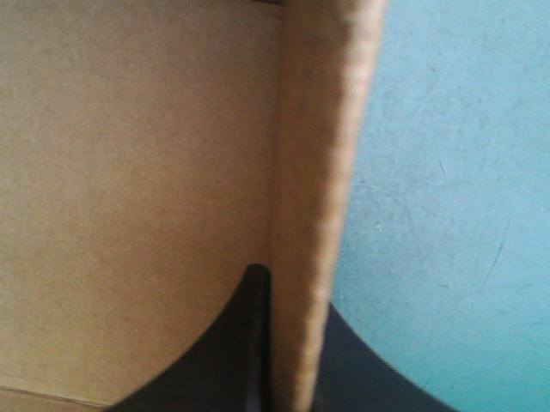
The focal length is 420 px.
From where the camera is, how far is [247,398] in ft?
0.20

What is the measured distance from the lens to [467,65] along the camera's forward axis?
235mm

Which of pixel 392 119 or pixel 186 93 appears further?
pixel 392 119

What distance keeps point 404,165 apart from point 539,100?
82 millimetres

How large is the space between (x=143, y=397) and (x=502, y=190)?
226 mm

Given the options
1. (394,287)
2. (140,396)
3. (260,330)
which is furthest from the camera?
(394,287)

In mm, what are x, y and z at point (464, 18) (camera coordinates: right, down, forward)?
(105, -92, 235)

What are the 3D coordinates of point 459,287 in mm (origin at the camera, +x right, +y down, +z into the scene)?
(100, 55, 232)

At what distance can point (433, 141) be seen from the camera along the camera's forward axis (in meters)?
0.23

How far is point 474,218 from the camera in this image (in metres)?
0.23

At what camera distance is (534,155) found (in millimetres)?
234

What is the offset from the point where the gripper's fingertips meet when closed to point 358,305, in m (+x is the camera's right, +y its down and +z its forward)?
(0.044, 0.033, 0.107)

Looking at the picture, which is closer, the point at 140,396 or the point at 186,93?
the point at 140,396

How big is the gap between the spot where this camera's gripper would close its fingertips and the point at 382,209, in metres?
0.12

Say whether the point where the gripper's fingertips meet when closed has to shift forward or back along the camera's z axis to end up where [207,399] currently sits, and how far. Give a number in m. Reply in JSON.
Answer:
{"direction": "back", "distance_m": 0.061}

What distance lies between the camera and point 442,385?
0.23 m

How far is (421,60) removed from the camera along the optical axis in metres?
0.23

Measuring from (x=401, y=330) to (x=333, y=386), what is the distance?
0.592 ft

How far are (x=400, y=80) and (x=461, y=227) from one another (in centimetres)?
8.7

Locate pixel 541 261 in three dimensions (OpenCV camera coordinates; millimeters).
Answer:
(146, 41, 234)

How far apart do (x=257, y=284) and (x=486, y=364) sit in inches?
7.41

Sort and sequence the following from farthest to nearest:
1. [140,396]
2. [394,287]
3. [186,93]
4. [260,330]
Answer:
1. [394,287]
2. [186,93]
3. [260,330]
4. [140,396]

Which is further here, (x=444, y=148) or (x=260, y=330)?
(x=444, y=148)

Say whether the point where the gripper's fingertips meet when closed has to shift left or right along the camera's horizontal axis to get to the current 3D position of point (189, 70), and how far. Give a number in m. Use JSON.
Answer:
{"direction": "left", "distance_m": 0.032}

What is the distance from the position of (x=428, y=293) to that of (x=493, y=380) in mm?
59

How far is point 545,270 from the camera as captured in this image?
0.23 m

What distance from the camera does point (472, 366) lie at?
23.1 cm
